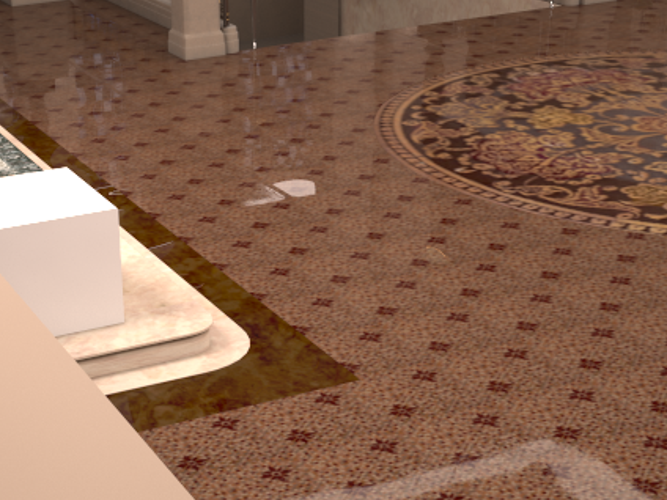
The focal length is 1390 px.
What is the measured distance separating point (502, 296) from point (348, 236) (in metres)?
1.31

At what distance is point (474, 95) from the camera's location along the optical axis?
12.5 m

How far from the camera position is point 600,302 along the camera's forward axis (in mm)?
8193

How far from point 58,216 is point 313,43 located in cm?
764

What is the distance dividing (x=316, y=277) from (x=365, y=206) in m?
1.33

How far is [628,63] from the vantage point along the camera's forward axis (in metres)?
13.5

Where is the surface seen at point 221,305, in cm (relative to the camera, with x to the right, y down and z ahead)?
(-66, 33, 810)

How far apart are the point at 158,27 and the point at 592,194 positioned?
6763 millimetres

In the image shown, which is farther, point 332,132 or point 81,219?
point 332,132

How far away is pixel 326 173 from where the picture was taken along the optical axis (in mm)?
10406

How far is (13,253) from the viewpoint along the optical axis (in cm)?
705

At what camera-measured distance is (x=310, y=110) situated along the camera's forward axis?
1202 centimetres

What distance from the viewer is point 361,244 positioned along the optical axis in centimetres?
904

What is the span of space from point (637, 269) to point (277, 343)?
2.40 metres

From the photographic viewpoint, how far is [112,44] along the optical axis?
47.5 ft

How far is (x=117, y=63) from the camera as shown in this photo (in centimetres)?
1370

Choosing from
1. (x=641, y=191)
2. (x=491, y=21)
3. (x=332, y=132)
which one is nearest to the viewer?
(x=641, y=191)

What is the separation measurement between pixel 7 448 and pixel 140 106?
26.0 feet

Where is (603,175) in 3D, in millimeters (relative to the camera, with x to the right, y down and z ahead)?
(1931, -538, 10386)

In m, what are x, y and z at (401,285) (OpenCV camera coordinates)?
(0.40, 0.21, 8.41)

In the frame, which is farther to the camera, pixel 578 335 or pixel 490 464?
pixel 578 335

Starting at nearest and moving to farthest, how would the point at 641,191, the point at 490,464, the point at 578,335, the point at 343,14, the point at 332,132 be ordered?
1. the point at 490,464
2. the point at 578,335
3. the point at 641,191
4. the point at 332,132
5. the point at 343,14

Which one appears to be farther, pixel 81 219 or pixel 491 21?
pixel 491 21
